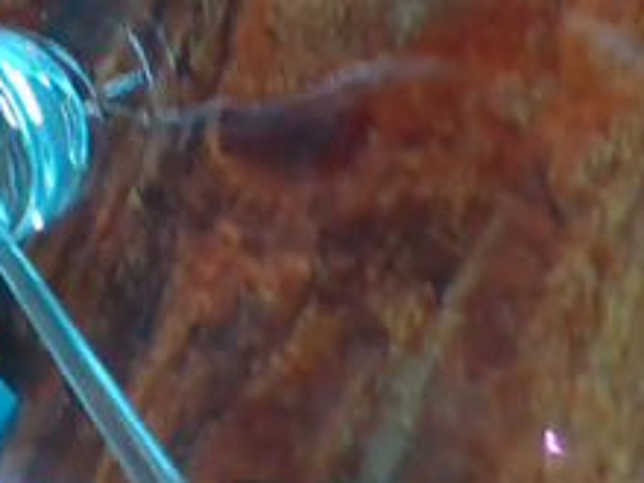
depth of the spot at pixel (461, 332)
Tell me briefly. Roughly 0.469 m from the viewpoint.
Could you estimate how far the spot at pixel (98, 288) is from the camera? Answer in a sentence. The spot at pixel (98, 288) sits about 0.489 m away.
Determine the distance from the spot at pixel (276, 221) to the spot at pixel (98, 288). Tell me briefly. ~0.074 m
Estimate the distance between the camera and the spot at pixel (639, 411). Tell me briefly. Estimated at 0.464 m.
